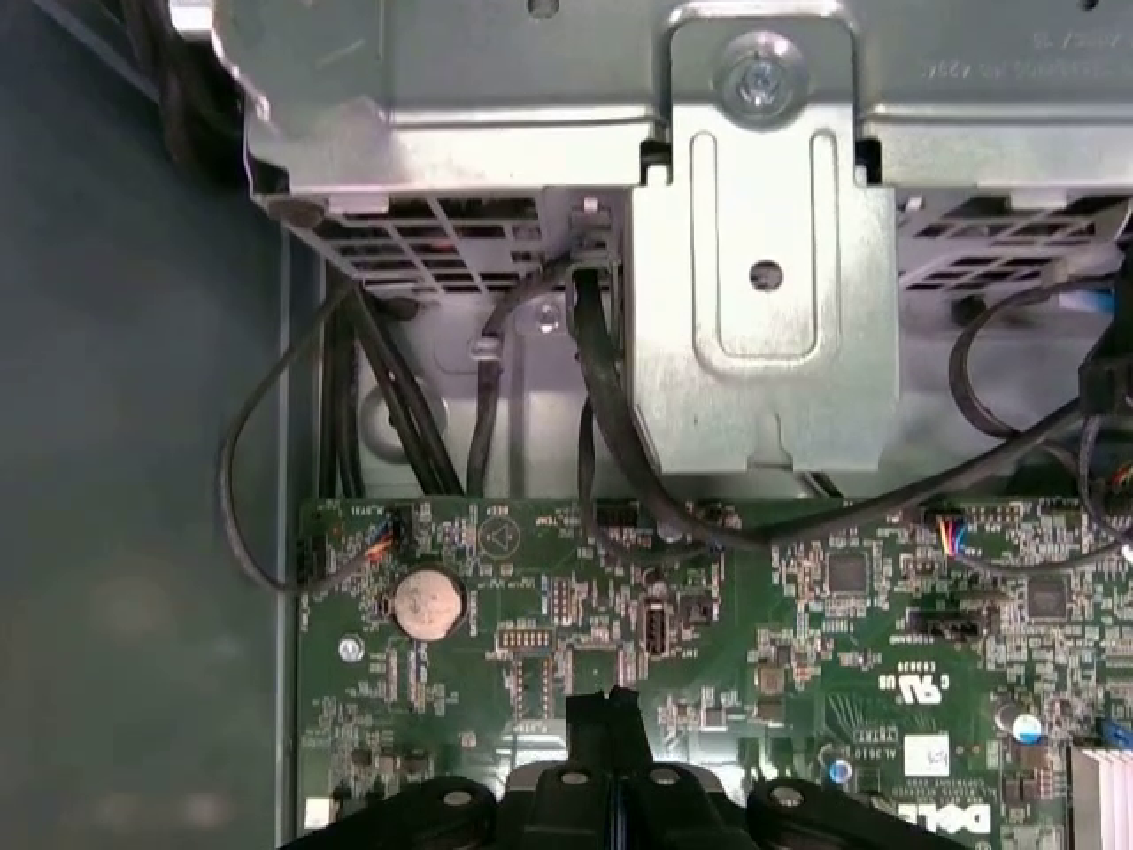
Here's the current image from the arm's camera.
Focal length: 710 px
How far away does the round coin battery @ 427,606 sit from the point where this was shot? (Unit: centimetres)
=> Maybe 20.2 cm.
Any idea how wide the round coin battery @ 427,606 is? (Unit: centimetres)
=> My estimate is 2.2 cm.
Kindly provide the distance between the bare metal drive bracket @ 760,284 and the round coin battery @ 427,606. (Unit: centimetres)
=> Somewhere around 13.0 cm.
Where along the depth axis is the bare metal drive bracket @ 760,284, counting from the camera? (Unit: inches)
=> Estimated at 5.1 in.
